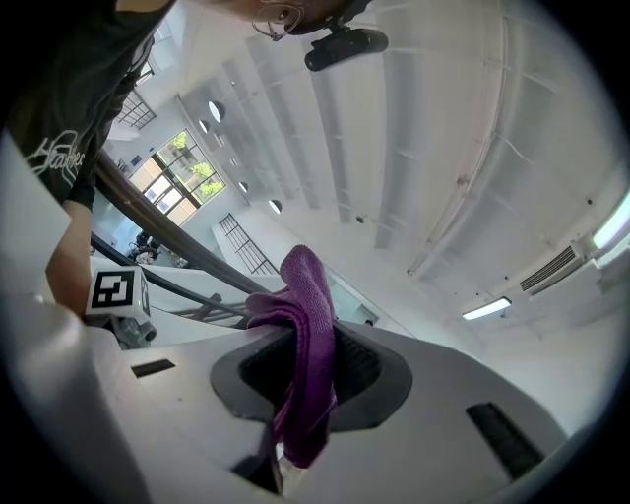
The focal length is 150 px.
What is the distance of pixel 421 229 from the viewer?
9.643 feet

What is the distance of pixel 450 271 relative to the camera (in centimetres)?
271.6

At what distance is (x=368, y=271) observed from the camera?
4493 millimetres

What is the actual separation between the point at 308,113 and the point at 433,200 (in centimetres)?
345.6

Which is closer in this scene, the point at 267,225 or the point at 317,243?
the point at 317,243

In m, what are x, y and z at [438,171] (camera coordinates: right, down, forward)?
(2.008, -1.258, 1.863)

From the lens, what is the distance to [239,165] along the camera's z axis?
19.602 feet

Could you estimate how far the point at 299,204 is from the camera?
6970 mm

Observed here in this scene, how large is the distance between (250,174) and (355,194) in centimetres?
556.4

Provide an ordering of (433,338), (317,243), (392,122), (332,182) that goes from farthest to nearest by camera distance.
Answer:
(317,243) → (332,182) → (433,338) → (392,122)

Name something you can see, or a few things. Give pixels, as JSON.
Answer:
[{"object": "purple cloth", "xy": [307, 324]}]

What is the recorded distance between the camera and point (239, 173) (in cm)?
637.5

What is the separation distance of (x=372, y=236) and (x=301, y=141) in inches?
144.26

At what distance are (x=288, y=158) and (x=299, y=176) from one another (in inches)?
28.34

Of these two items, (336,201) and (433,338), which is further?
(336,201)

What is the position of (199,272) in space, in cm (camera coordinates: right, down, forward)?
(-211.6, 43.2, 227.5)

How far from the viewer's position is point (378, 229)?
3.95m

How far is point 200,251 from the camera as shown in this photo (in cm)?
54.8
